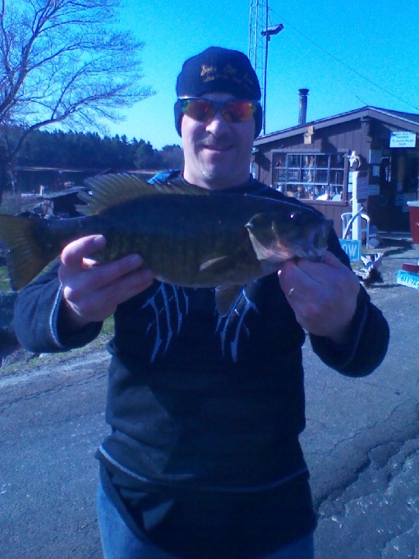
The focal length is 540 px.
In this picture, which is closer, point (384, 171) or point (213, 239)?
point (213, 239)

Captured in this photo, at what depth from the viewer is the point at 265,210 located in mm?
1738

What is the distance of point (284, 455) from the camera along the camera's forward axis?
1.79 meters

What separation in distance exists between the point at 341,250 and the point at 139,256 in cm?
76

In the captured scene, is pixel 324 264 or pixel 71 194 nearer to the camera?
pixel 324 264

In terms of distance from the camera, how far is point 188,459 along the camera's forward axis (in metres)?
1.73

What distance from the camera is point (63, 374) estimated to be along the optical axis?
5.19 metres

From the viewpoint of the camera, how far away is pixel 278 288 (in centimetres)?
189

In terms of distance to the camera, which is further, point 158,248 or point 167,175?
point 167,175

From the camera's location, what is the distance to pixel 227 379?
1738 mm

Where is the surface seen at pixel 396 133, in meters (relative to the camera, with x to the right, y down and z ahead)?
(5.07, -3.96, 14.64)

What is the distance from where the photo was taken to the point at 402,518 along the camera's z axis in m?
3.40

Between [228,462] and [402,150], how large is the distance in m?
16.4

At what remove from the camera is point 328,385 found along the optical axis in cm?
529

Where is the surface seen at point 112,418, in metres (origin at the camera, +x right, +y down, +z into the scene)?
(-0.34, 0.48, 1.89)

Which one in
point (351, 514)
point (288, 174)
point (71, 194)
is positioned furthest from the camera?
point (288, 174)

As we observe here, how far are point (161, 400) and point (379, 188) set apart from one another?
1560 cm

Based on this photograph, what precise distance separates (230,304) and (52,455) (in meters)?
2.66

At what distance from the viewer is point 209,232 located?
1.73 meters

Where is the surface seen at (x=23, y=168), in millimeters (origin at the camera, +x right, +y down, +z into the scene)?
(-11791, -7055, 33959)

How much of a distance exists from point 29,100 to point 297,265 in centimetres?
2161

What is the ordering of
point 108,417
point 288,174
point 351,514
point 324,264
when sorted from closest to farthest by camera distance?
point 324,264 < point 108,417 < point 351,514 < point 288,174

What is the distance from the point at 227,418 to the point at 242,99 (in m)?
1.20
